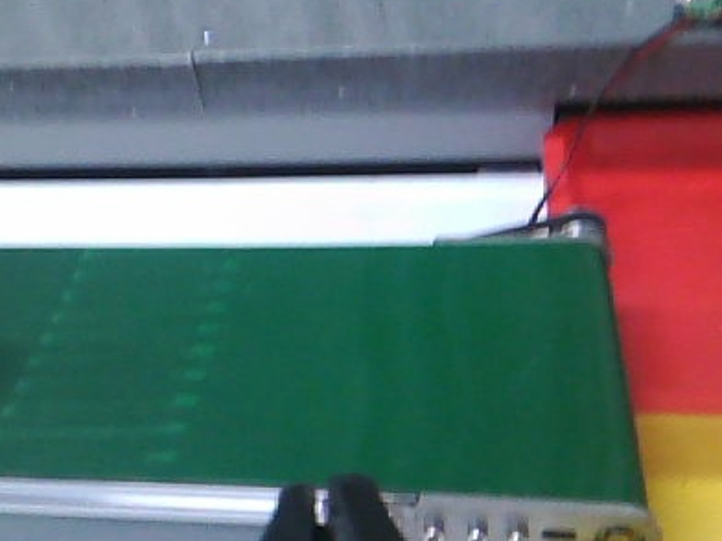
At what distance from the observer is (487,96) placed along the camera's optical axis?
551 millimetres

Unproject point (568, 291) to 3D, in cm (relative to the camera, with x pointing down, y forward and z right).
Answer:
(0.9, 39.3, 8.8)

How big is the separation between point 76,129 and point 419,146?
9.04 inches

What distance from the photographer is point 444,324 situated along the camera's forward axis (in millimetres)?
383

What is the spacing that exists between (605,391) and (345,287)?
12.2 cm

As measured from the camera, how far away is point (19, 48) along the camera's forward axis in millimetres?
590

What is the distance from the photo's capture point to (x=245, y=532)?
1.252 ft

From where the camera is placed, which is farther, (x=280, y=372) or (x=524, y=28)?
(x=524, y=28)

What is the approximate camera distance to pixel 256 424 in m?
0.348

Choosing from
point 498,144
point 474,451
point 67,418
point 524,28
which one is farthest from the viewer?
point 498,144

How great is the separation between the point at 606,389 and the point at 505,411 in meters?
0.039

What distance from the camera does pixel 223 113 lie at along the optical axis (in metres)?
0.582

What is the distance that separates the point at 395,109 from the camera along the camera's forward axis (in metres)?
0.565

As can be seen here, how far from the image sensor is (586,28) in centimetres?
54.0

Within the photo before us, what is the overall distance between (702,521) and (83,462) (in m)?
0.250

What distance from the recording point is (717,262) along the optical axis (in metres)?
0.503

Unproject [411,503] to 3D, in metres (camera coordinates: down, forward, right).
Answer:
(0.082, 0.317, 0.018)

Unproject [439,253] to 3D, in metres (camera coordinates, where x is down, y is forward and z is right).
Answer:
(-0.008, 0.420, 0.036)

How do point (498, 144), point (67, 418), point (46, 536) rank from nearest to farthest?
point (67, 418), point (46, 536), point (498, 144)

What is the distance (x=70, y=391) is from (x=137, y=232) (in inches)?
8.67

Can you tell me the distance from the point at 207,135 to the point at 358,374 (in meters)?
0.285

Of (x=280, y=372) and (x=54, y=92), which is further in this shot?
(x=54, y=92)

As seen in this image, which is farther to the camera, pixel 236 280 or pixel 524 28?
pixel 524 28
